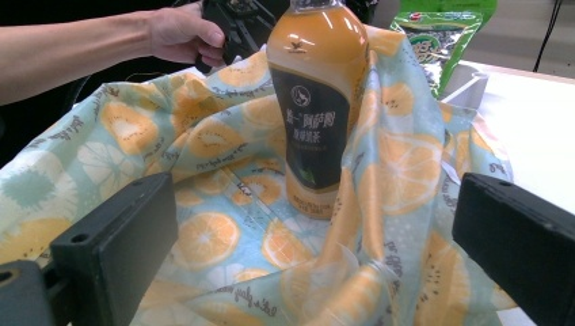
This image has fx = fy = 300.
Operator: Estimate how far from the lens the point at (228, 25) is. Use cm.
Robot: Maybe 32.3 centimeters.
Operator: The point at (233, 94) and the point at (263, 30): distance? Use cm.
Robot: Roughly 16.6 centimeters in a straight line.
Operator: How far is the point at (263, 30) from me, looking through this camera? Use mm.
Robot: Somewhere near 366 millimeters.
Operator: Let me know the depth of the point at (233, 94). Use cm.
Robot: That's 24.1 centimeters.
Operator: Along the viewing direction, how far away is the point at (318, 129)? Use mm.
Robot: That's 179 millimeters.
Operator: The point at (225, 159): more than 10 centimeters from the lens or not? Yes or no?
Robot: Yes.
